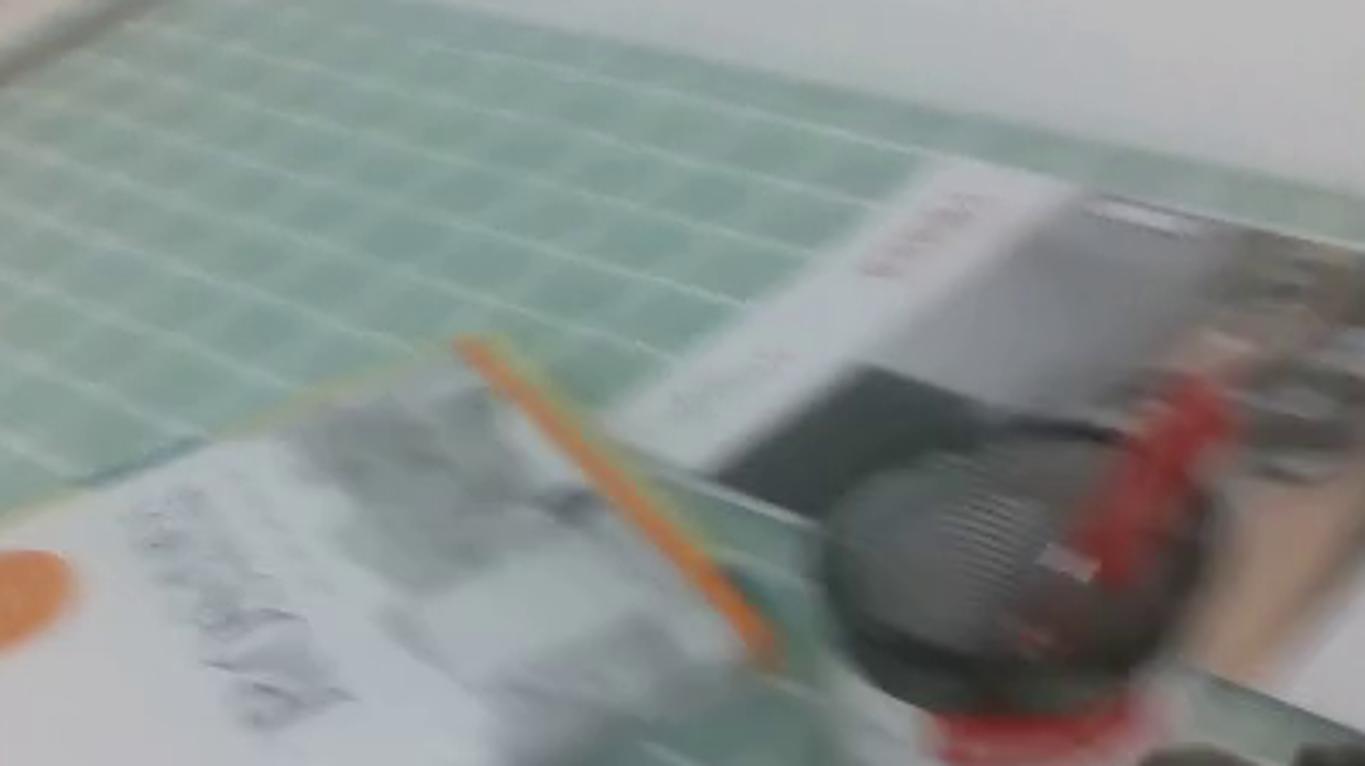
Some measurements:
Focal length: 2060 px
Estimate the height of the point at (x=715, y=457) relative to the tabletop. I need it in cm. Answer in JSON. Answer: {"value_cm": 0.0}
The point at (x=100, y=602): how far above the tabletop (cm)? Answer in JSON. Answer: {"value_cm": 4.3}
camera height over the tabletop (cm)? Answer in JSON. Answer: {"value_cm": 40.5}
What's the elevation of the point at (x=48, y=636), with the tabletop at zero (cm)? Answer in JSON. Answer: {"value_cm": 4.4}
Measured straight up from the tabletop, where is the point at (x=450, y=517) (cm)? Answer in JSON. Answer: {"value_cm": 4.2}
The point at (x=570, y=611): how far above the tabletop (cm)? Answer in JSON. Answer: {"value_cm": 4.1}
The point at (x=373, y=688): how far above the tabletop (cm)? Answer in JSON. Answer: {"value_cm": 4.2}
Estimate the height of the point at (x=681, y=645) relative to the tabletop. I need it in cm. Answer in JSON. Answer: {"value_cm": 4.1}
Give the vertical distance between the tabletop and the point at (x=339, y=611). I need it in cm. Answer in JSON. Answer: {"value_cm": 4.3}
